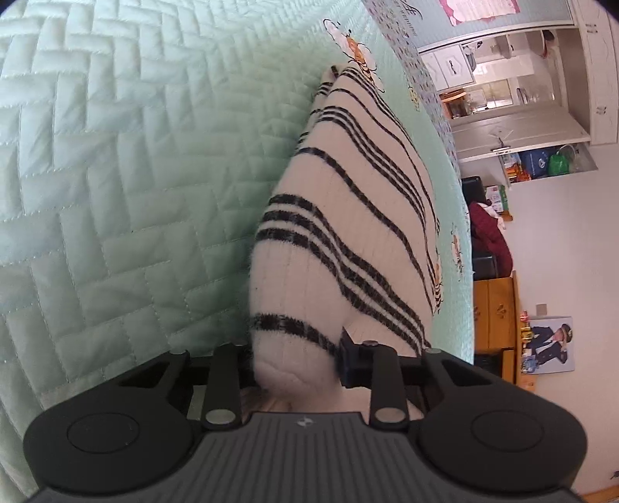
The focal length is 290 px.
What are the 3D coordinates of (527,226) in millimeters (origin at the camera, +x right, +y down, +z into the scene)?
(1860, -312, 1871)

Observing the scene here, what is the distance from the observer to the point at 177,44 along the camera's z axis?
0.114m

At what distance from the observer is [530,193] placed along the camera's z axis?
77.35 inches

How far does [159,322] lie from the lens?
101mm

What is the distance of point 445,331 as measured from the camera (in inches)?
19.40

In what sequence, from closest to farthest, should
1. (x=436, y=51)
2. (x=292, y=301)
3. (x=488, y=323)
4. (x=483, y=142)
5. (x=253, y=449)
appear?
(x=253, y=449)
(x=292, y=301)
(x=488, y=323)
(x=436, y=51)
(x=483, y=142)

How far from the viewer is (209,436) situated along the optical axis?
0.054m

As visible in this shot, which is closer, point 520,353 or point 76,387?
point 76,387

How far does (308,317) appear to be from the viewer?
9.9cm

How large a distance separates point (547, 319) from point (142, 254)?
2254mm

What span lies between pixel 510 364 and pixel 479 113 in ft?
9.377

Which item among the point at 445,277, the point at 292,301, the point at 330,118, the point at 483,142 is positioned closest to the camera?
the point at 292,301

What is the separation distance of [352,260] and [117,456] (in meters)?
0.121

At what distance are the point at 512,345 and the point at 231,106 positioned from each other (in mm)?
1586

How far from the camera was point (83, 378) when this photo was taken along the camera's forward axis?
0.235 ft

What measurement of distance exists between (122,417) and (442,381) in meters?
0.088

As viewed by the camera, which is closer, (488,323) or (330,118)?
(330,118)

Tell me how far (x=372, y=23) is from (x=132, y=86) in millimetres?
693

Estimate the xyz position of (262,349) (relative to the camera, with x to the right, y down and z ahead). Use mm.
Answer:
(-14, 28, 91)

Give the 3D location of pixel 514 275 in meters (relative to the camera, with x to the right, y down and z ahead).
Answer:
(1.184, 0.067, 1.316)

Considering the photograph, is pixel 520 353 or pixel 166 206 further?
pixel 520 353

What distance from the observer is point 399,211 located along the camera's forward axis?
0.578 ft

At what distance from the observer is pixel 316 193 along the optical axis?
121 millimetres
